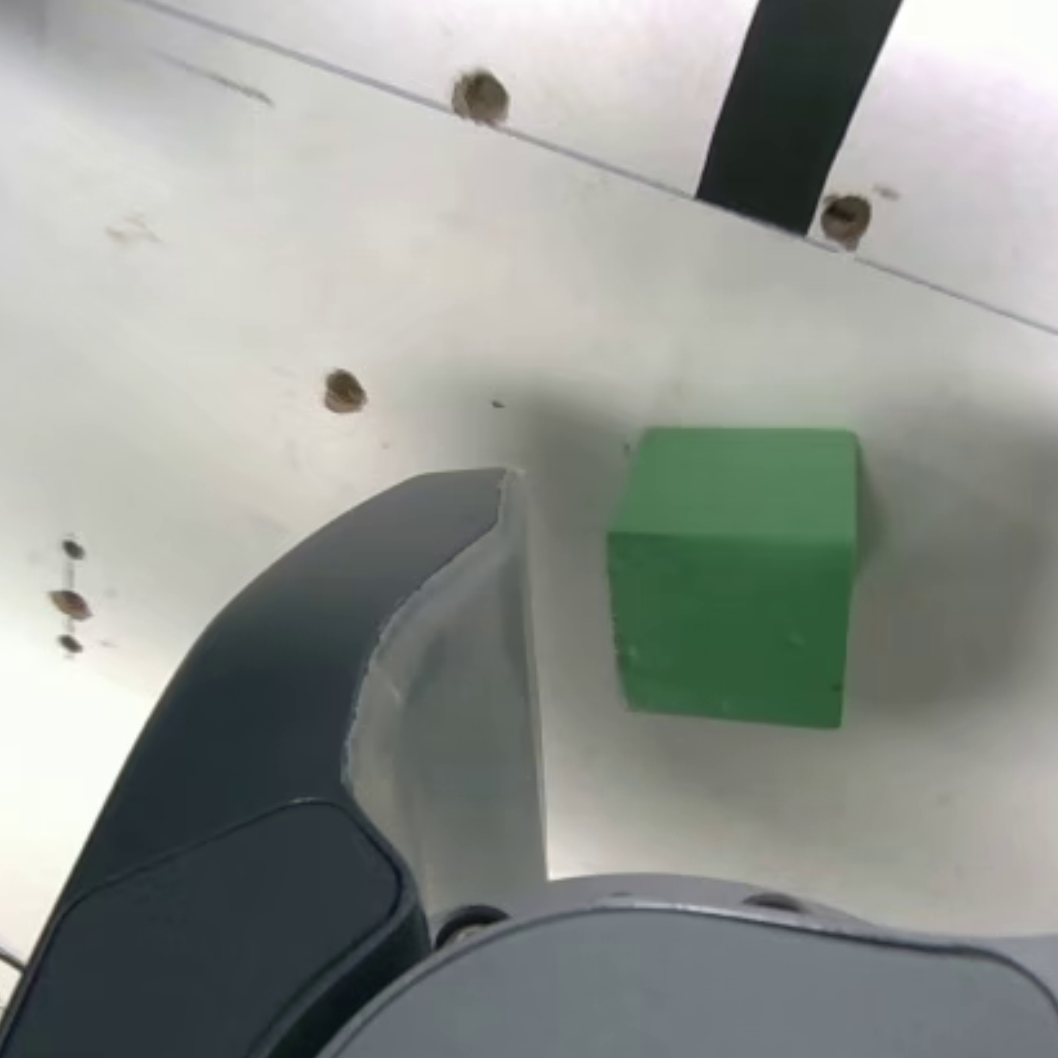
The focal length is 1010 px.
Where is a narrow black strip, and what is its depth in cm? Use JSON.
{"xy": [801, 83], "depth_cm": 15.6}
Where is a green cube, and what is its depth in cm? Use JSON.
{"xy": [736, 579], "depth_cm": 16.5}
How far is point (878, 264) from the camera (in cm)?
16.9
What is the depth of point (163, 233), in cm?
20.2
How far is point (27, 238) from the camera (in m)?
0.212
